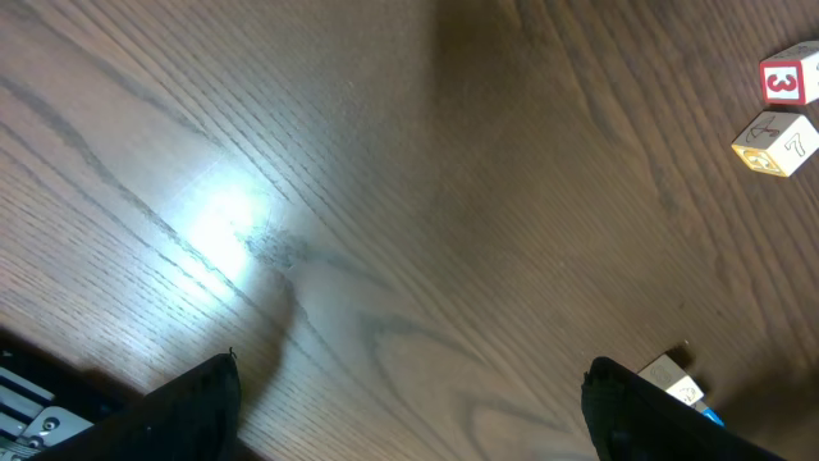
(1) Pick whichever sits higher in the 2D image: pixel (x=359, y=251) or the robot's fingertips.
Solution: Pixel (x=359, y=251)
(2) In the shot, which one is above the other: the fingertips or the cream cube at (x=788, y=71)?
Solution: The cream cube at (x=788, y=71)
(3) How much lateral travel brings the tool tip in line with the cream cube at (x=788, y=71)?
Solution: Right: 24.3 cm
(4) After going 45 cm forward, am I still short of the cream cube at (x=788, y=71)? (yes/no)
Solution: No
